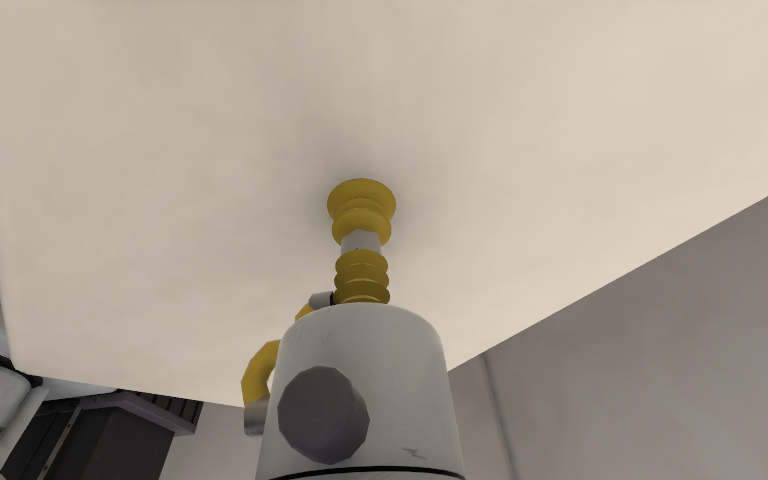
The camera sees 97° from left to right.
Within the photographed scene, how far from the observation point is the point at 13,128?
97 millimetres

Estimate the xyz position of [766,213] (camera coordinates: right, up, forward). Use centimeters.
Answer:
(128.5, 8.9, 114.7)

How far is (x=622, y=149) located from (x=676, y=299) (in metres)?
1.554

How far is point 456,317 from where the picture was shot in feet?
0.599

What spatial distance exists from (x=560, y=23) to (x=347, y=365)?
94 mm

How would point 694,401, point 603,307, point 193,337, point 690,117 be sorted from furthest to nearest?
point 603,307
point 694,401
point 193,337
point 690,117

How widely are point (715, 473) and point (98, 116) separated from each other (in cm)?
160.3

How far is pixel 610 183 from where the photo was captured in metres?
0.121

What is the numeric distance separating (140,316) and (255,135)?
126 mm

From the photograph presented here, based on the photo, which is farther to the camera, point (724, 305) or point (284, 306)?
point (724, 305)

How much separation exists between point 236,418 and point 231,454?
96 mm

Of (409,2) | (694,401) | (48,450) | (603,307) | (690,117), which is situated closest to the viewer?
(409,2)

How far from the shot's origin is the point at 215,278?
150 millimetres

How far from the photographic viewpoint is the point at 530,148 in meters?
0.110

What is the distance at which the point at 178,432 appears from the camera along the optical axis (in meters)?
0.706

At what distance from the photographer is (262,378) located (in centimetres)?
8.4

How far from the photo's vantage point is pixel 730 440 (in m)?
1.027

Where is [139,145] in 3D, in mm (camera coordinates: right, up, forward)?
(-74, 28, 103)

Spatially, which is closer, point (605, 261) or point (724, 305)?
point (605, 261)

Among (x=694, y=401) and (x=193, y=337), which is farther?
(x=694, y=401)

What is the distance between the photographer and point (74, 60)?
0.085 m

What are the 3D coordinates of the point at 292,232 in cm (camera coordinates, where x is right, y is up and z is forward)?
(-3.5, 0.3, 13.2)

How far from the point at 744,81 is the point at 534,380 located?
70.16 inches
